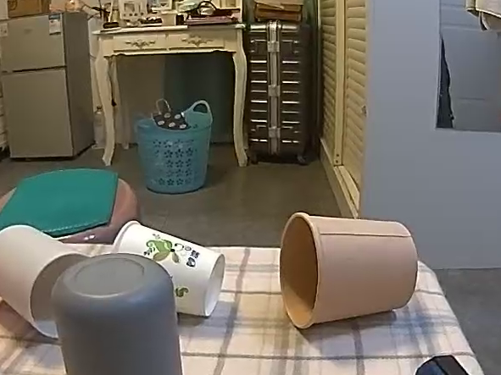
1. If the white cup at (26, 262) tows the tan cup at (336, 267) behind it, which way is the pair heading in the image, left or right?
Left
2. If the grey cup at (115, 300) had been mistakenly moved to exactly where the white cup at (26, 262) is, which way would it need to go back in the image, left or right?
Right
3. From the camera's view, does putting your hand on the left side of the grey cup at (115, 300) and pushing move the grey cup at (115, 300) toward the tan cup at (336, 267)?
Yes
